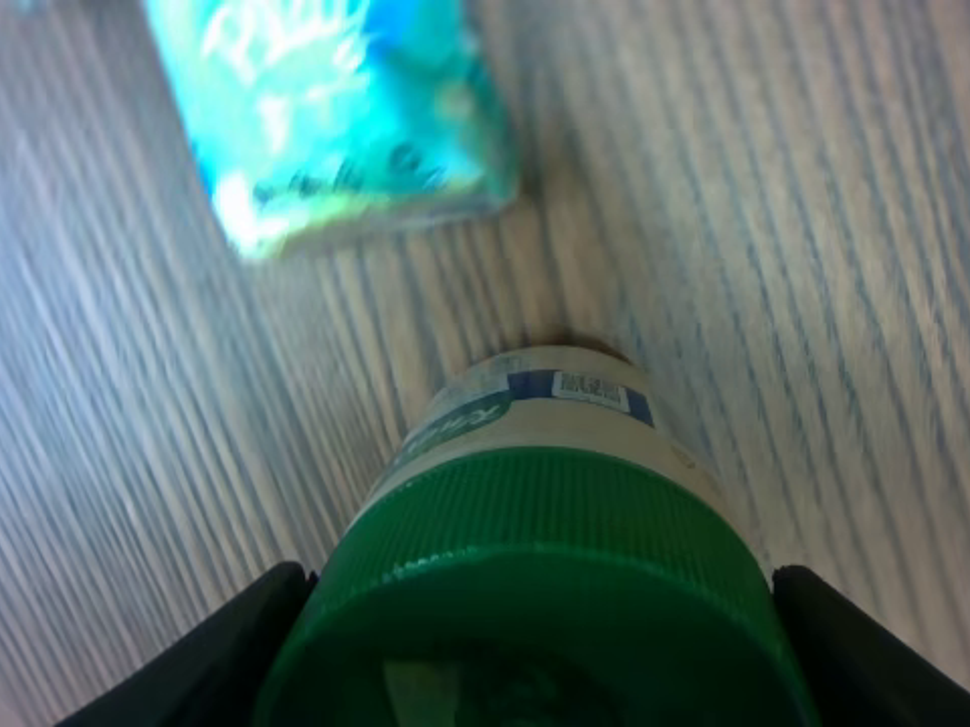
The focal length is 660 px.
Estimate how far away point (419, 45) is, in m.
0.104
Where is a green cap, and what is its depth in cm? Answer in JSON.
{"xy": [546, 566], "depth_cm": 6.3}
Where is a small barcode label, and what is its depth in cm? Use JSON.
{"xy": [574, 384], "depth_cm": 11.2}
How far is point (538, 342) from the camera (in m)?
0.148
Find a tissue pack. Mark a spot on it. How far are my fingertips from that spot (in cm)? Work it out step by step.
Where the fingertips would meet: at (557, 601), depth ≈ 9.5 cm
Tissue pack: at (332, 110), depth ≈ 10.4 cm
Forward = object depth - fingertip depth = 10.4 - 9.5 = 0.9 cm
Right of the fingertips ≈ -3.6 cm
Down from the fingertips ≈ -7.5 cm
Total distance = √(forward² + right² + down²) = √(0.9² + (-3.6)² + (-7.5)²) = 8.4 cm
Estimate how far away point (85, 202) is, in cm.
13.4
